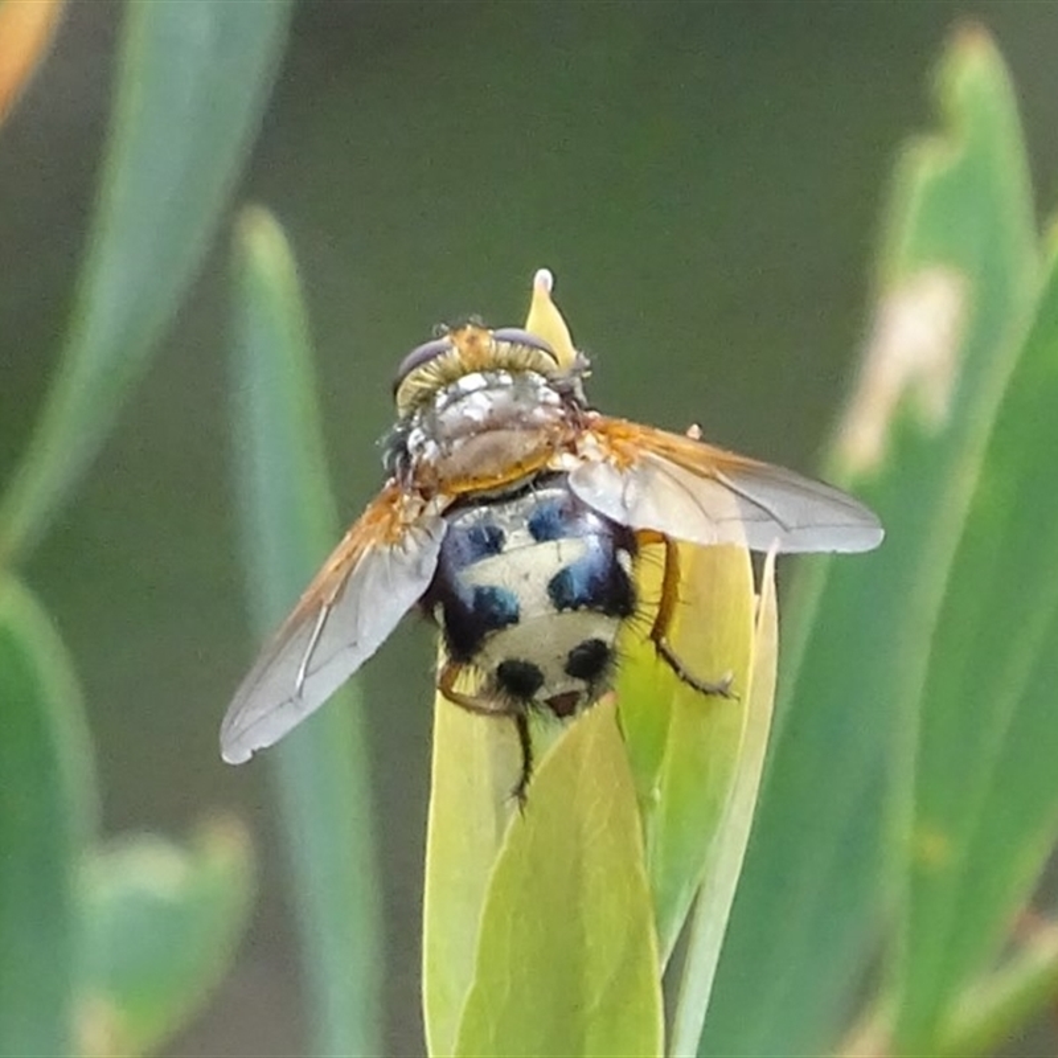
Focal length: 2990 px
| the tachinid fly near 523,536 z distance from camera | 3 inches |
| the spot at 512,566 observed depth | 3 inches |
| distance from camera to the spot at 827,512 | 3 inches |
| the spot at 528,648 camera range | 3 inches |
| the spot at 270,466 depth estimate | 3 inches |
